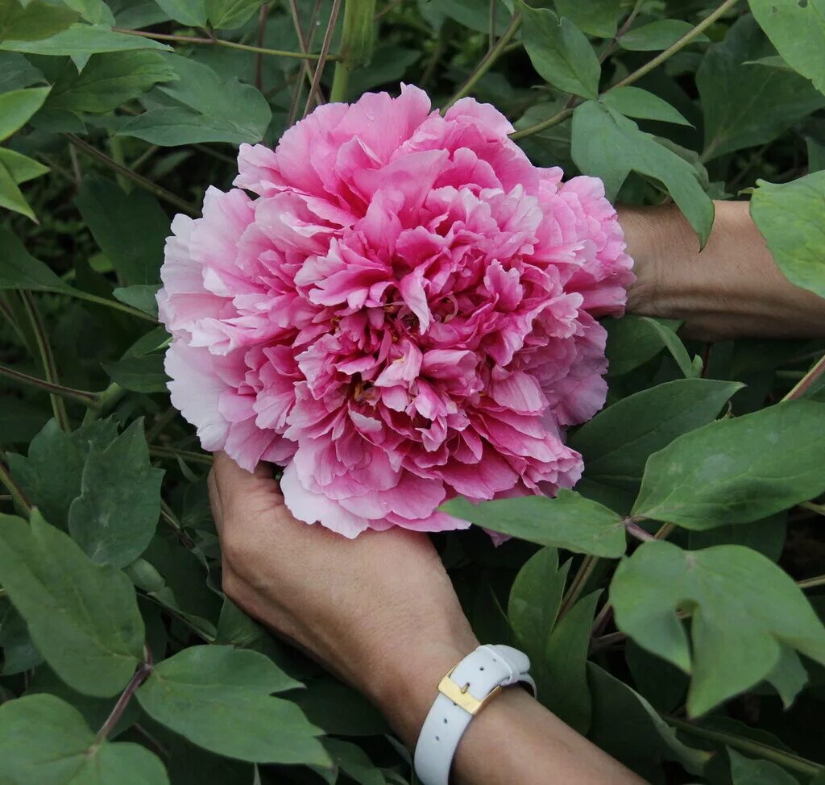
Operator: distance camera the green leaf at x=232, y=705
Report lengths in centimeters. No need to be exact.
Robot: ~57 centimeters
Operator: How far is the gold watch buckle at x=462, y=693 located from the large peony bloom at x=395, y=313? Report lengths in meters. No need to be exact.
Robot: ~0.17 meters
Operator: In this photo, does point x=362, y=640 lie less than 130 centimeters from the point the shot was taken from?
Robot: yes
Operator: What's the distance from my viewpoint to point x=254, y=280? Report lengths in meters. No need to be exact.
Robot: ~0.65 meters
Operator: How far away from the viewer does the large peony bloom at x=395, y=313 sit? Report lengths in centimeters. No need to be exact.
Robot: ~64 centimeters
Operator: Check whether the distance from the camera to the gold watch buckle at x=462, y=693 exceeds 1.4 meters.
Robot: no
